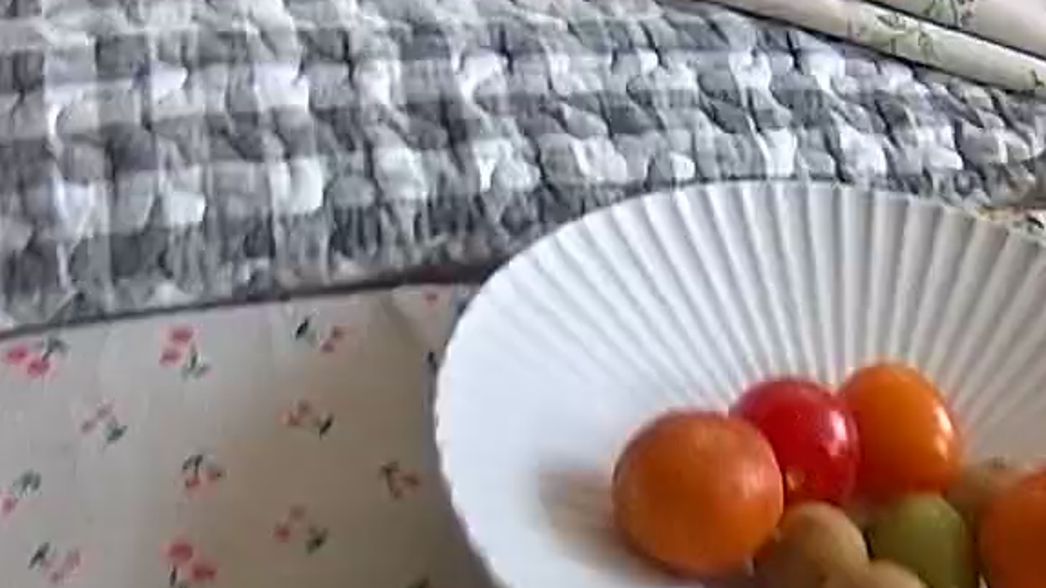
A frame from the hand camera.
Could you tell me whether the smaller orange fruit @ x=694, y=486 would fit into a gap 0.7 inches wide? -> no
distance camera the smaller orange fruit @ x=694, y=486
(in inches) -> about 11.2 inches
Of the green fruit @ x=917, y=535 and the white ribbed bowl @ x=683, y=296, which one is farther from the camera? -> the white ribbed bowl
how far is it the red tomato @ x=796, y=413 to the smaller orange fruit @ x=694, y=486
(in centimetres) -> about 4.1 centimetres
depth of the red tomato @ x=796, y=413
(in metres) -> about 0.311 metres
